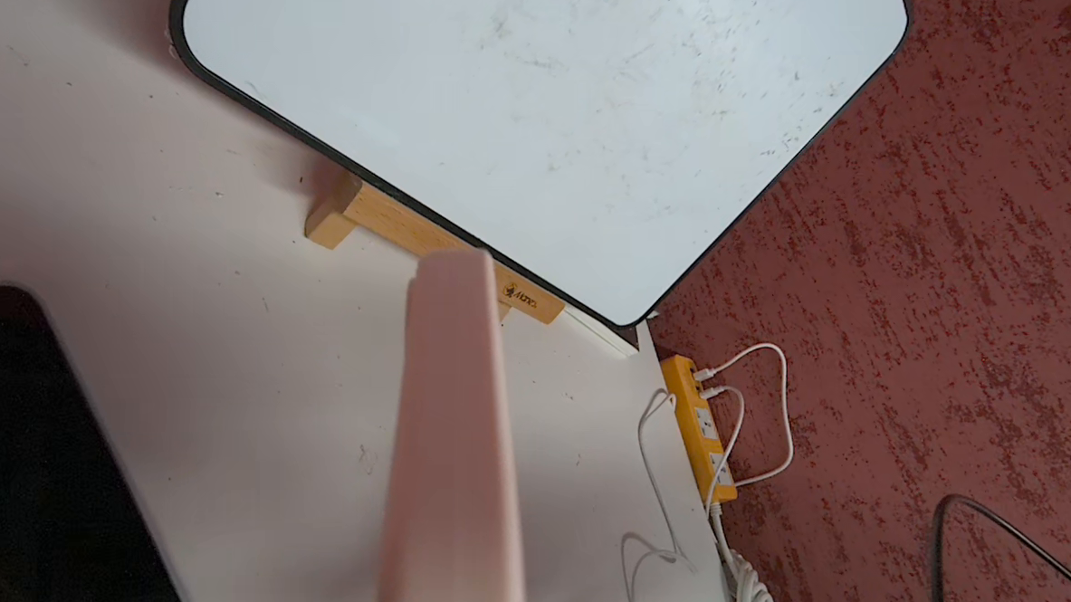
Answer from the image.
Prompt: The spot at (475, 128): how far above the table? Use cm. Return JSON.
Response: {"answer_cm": 10.1}

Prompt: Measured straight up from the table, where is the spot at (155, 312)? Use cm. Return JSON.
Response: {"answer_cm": 0.0}

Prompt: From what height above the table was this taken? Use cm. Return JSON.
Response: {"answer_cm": 25.6}

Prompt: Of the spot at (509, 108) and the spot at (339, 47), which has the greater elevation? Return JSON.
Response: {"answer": "spot at (509, 108)"}

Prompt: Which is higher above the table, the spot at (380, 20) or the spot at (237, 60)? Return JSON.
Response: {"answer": "spot at (380, 20)"}

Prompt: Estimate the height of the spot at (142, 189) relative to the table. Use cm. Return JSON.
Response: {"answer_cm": 0.0}

